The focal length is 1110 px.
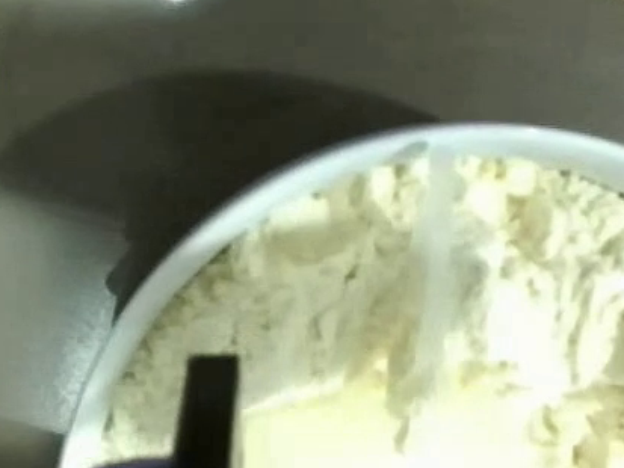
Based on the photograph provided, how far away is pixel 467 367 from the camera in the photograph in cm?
21.4

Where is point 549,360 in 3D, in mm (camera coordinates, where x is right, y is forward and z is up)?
(46, 216, -25)

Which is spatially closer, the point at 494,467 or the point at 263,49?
the point at 494,467

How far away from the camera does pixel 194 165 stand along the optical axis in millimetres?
271

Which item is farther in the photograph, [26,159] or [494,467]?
[26,159]

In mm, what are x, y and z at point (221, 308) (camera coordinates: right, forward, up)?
(-17, 209, -14)

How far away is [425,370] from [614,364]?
0.04 meters

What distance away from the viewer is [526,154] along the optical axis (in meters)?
0.21

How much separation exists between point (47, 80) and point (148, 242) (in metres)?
0.04

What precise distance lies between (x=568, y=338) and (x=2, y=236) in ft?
0.45

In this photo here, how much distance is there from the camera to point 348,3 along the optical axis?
268mm

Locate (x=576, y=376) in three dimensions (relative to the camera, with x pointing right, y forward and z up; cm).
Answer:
(5.2, 21.7, -2.8)

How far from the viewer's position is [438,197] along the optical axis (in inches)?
8.35

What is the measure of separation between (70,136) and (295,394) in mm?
94

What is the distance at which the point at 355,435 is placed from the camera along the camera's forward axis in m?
0.21

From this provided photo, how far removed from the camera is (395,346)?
8.36 inches

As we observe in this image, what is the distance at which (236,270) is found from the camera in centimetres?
20.9

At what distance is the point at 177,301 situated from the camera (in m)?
0.21

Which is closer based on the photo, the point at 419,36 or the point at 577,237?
the point at 577,237

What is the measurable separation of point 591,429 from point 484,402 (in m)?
0.02
